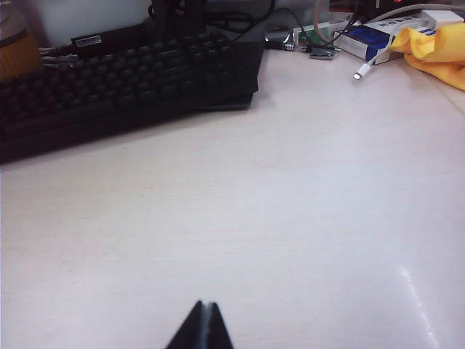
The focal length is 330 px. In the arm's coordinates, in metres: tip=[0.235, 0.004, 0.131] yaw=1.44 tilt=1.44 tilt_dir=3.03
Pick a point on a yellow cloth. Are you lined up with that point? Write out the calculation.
Yellow cloth: at (438, 54)
Where the gripper would land if lowered straight down: below the picture
Gap right in the picture ≈ 0.241 m
Gap up in the picture ≈ 0.354 m
Picture right, in the arm's axes = (cos(yaw), sin(yaw)) = (cos(1.44), sin(1.44)) = (0.130, 0.991)
Picture up, in the arm's axes = (-sin(yaw), cos(yaw)) = (-0.991, 0.130)
Move = gap right × picture right + gap up × picture up = 0.241 × (0.130, 0.991) + 0.354 × (-0.991, 0.130) = (-0.319, 0.285) m
New position = tip + move = (0.235, 0.004) + (-0.319, 0.285) = (-0.084, 0.289) m
Distance to move = √((-0.319)² + 0.285²) = 0.428 m
Lined up (within 0.02 m)? 0.428 ≥ 0.02, so no
